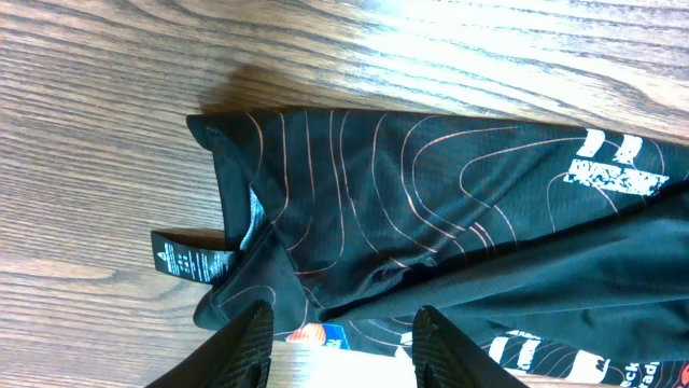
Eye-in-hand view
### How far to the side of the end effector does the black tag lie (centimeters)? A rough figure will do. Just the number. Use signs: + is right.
-8

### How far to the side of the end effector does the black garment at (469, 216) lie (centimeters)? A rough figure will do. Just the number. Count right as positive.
6

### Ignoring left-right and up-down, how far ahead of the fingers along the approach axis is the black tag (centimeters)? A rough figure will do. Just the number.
9

